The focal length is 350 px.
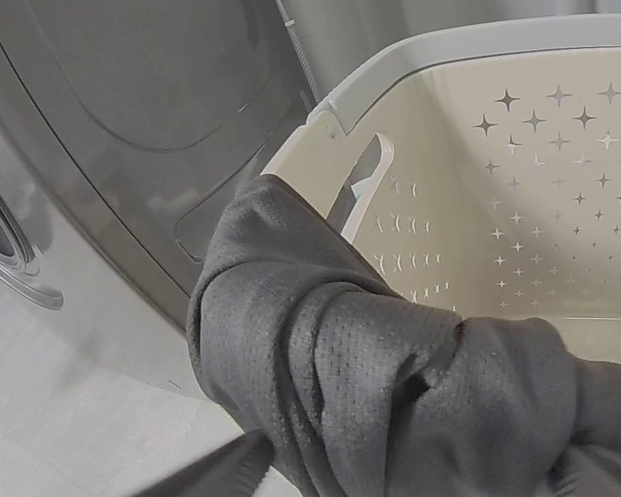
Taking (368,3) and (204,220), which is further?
(368,3)

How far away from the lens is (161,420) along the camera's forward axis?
0.556 metres

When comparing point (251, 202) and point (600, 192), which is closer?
point (251, 202)

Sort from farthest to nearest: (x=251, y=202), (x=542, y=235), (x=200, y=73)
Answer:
(x=200, y=73)
(x=542, y=235)
(x=251, y=202)

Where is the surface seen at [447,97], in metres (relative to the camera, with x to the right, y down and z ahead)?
(0.100, -0.116, 0.240)

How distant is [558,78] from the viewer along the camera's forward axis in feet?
0.636

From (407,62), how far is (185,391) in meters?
0.537

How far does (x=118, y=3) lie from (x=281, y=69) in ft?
0.769

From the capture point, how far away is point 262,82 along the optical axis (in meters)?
0.418

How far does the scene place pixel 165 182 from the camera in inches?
11.99

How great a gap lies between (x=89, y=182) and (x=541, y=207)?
0.369m

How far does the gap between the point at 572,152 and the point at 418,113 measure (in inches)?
5.06

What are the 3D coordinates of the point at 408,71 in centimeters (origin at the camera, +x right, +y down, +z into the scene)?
(6.6, -13.0, 23.3)

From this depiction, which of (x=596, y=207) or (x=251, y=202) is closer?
(x=251, y=202)

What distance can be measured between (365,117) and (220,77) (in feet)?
0.734

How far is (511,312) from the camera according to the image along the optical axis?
38.7 centimetres

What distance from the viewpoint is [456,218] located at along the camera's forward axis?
0.977 ft

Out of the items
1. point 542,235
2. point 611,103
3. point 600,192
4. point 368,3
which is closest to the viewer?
point 611,103

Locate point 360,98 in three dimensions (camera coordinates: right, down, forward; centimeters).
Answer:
(2.8, -9.3, 20.7)

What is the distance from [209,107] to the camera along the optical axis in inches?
13.71

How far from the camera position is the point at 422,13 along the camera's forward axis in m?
0.487

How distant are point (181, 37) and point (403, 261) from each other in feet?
0.965

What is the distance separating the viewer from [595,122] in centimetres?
19.8
